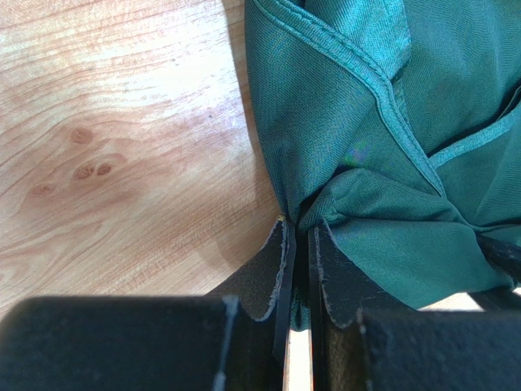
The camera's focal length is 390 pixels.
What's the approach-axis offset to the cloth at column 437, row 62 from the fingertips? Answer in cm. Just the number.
6.0
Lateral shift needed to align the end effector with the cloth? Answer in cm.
5.5 right
